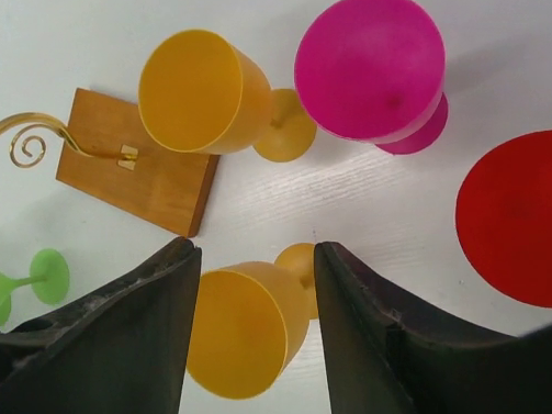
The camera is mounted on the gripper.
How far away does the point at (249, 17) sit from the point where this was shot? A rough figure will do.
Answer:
0.45 metres
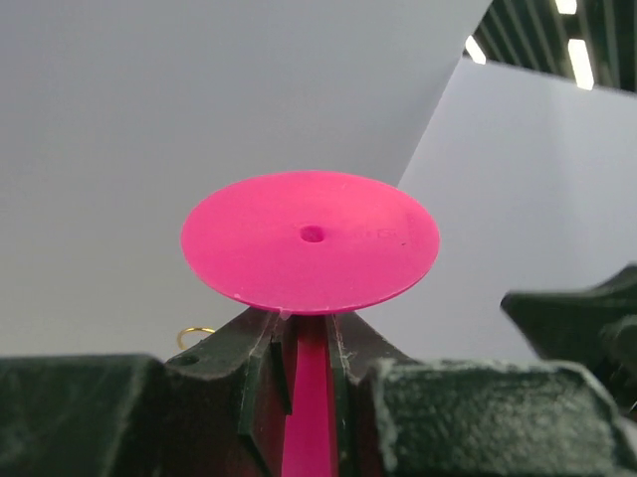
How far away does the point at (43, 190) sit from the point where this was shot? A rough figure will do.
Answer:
0.49 metres
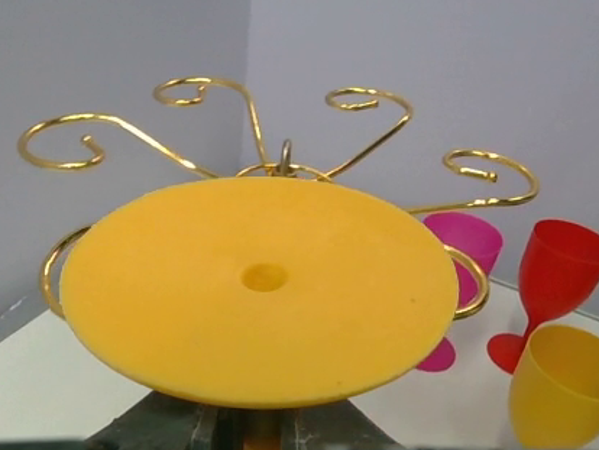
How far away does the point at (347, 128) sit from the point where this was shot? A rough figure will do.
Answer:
0.89 metres
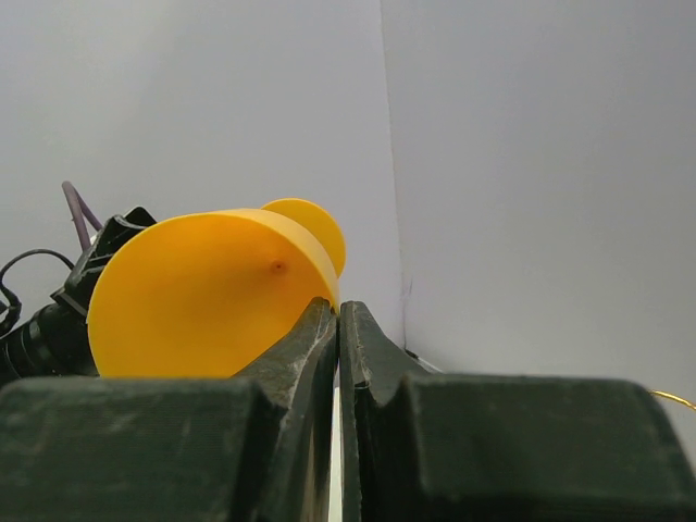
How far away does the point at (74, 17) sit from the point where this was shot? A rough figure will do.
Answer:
0.52 metres
